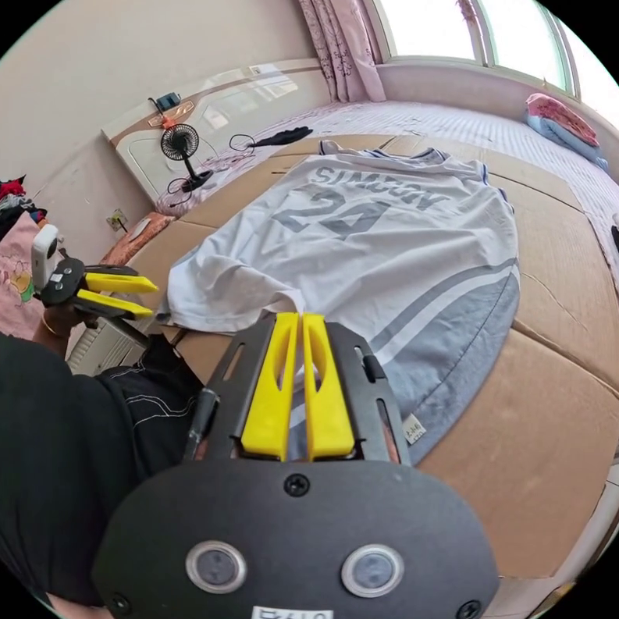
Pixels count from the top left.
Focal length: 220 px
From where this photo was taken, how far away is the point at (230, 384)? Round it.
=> 0.07 metres
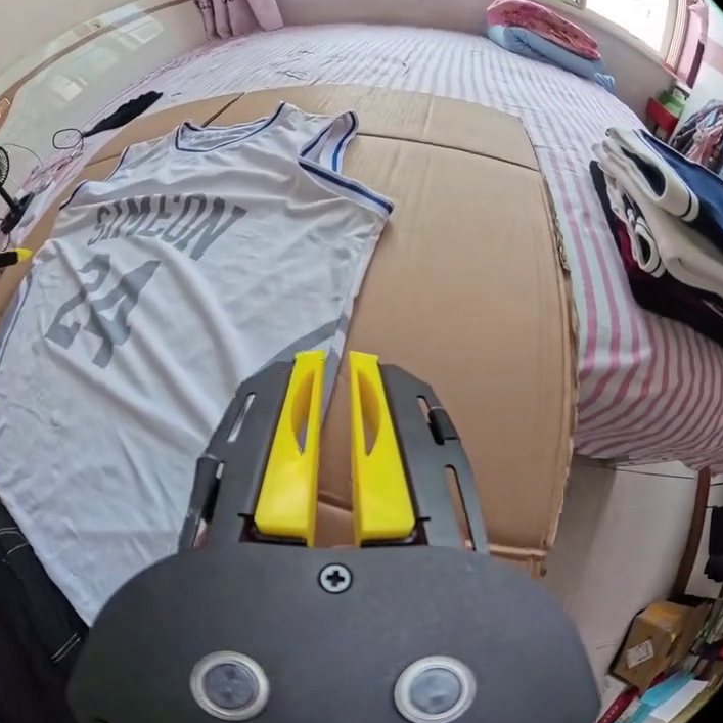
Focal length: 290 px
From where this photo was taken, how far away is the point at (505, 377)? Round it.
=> 0.22 metres
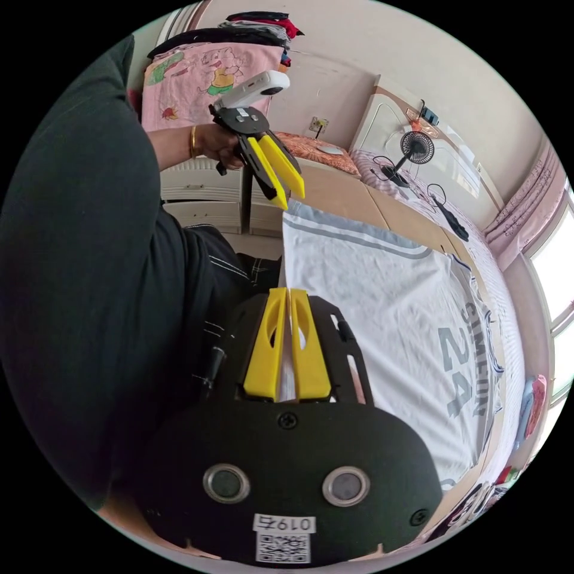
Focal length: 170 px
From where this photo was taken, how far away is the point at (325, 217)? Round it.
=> 0.30 metres
